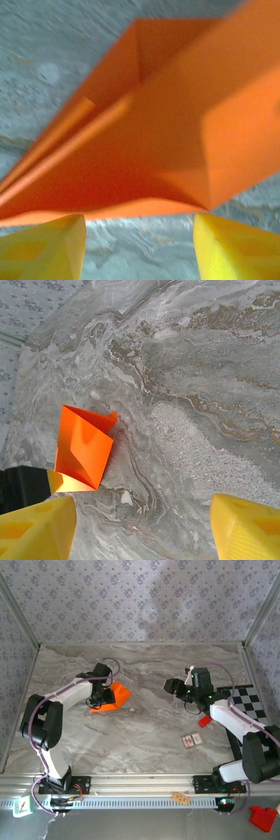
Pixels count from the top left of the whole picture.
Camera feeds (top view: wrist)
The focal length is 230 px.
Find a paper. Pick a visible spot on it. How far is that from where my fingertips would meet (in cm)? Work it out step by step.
Where the fingertips would meet: pixel (138, 226), depth ~ 9.3 cm
Paper: pixel (179, 127), depth ~ 11.8 cm
Forward = object depth - fingertip depth = 11.8 - 9.3 = 2.5 cm
Right of the fingertips ~ 2.1 cm
Down from the fingertips ~ -4.1 cm
Distance = sqrt(forward**2 + right**2 + down**2) = sqrt(2.5**2 + 2.1**2 + (-4.1)**2) = 5.2 cm
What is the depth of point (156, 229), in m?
0.14
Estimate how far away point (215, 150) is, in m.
0.12
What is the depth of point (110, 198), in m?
0.12
